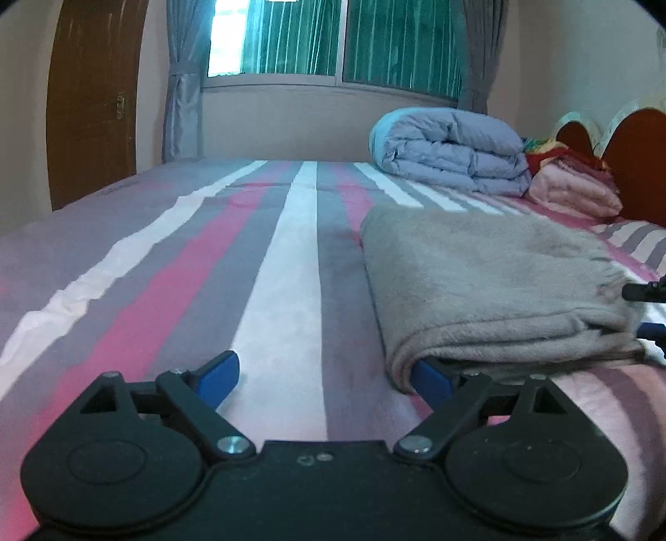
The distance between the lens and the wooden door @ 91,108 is 1361 millimeters.
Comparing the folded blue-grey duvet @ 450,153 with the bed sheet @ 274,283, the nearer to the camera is the bed sheet.
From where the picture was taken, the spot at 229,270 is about 274 millimeters away.
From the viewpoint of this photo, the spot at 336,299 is 241 millimeters away.
